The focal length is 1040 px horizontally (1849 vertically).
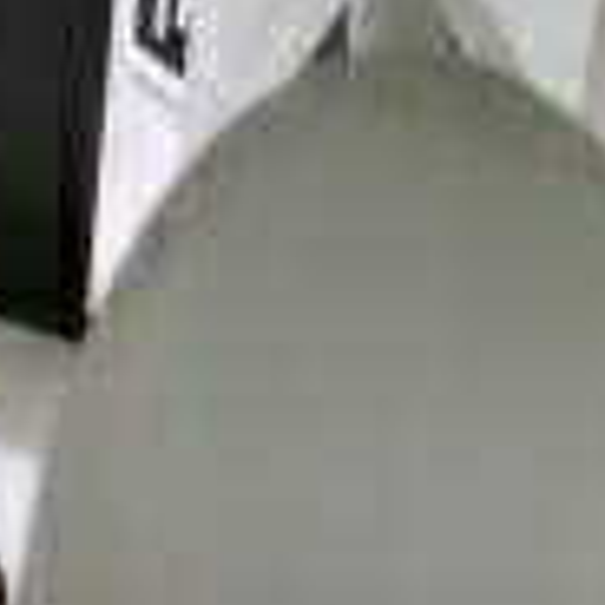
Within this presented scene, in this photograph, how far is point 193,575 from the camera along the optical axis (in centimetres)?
6.4

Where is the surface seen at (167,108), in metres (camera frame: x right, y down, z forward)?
(-0.025, -0.020, 0.190)

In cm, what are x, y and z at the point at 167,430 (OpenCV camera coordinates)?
(-0.8, 0.4, 6.5)

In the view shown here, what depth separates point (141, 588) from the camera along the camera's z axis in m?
0.06

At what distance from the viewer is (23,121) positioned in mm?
207

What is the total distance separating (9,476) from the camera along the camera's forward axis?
18.8 cm

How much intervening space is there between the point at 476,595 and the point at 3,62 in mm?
160

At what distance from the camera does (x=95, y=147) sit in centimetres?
20.8

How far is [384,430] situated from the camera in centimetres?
6.5

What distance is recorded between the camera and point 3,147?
0.21 m

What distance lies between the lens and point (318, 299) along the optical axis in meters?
0.07

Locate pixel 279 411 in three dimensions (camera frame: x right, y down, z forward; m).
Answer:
(-0.001, 0.004, 0.065)

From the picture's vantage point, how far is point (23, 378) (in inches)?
7.50
